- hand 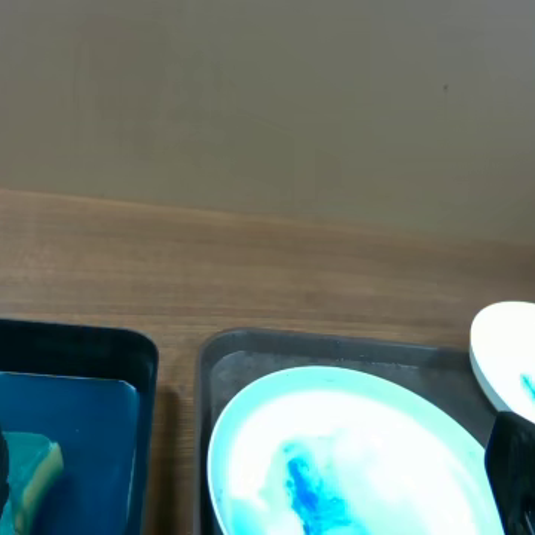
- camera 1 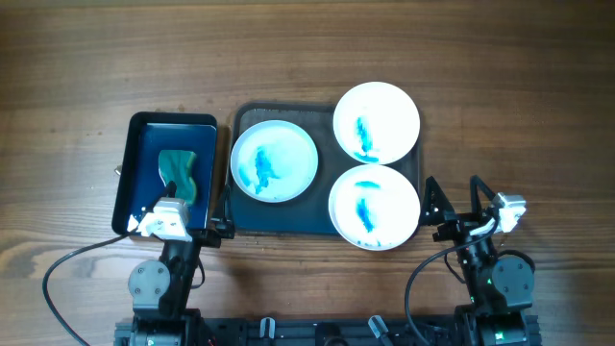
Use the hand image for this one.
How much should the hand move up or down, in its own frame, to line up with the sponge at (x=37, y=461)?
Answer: Roughly 11.7 cm down.
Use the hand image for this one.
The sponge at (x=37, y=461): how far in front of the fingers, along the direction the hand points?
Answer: 9.9 cm in the pointing direction.
